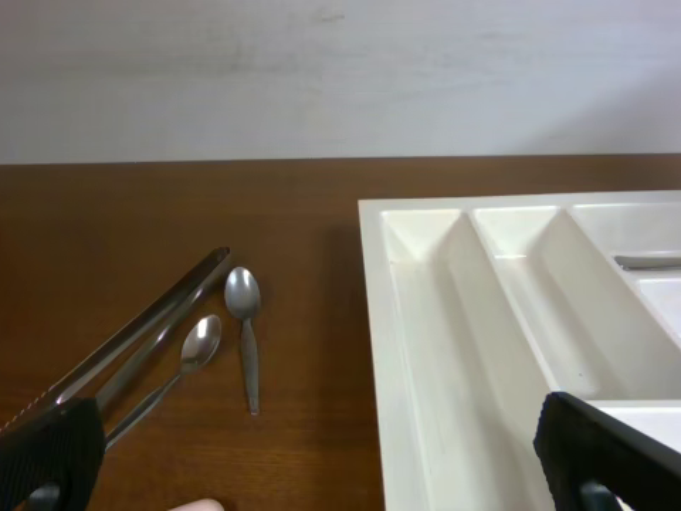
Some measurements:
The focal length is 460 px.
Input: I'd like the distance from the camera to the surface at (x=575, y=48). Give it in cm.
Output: 53.4 cm.
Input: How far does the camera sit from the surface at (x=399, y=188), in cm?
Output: 54.1 cm.
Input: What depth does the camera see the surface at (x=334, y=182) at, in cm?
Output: 56.3 cm.
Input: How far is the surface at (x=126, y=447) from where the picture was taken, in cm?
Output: 27.2 cm.
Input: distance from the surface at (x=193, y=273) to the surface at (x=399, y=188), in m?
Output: 0.257 m.
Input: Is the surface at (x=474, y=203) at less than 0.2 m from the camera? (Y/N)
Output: N.
